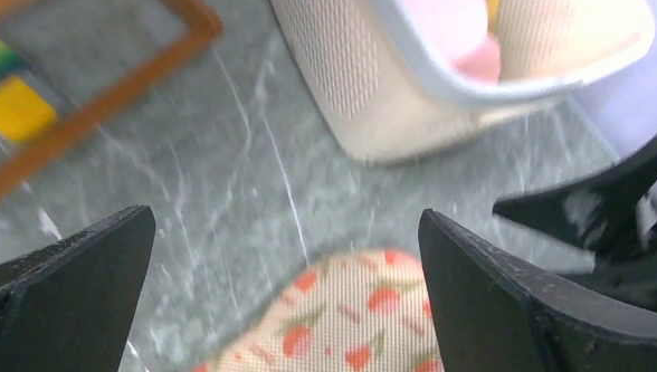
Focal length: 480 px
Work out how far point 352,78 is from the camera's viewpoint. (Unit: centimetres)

42.9 cm

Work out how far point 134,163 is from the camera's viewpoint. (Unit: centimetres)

42.7 cm

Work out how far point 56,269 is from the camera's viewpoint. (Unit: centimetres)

9.1 cm

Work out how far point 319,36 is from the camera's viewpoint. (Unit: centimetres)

44.8 cm

